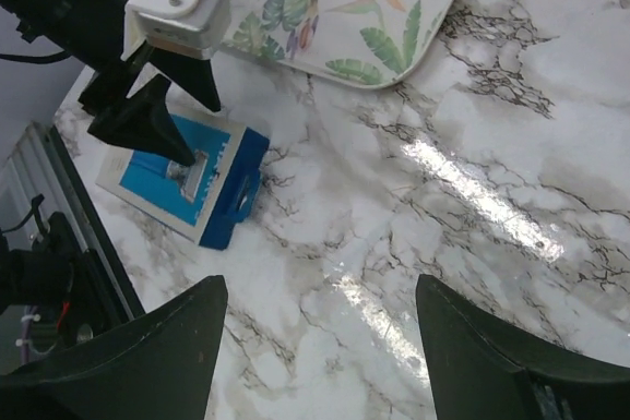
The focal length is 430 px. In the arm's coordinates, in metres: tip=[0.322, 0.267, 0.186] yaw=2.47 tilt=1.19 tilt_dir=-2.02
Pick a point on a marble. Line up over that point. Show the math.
Marble: at (512, 175)
Where the gripper would land: (448, 312)
Gap right in the image ≈ 0.051 m
Gap up in the image ≈ 0.088 m
Image right, in the arm's axes = (cos(yaw), sin(yaw)) = (cos(2.47), sin(2.47)) = (-0.783, 0.622)
Image up, in the arm's axes = (-sin(yaw), cos(yaw)) = (-0.622, -0.783)
Move = gap right × image right + gap up × image up = 0.051 × (-0.783, 0.622) + 0.088 × (-0.622, -0.783) = (-0.095, -0.037) m
New position = tip + move = (0.322, 0.267) + (-0.095, -0.037) = (0.227, 0.230) m
Distance to move = √((-0.095)² + (-0.037)²) = 0.102 m
Lined up to begin with (within 0.02 m)? 0.102 ≥ 0.02, so no
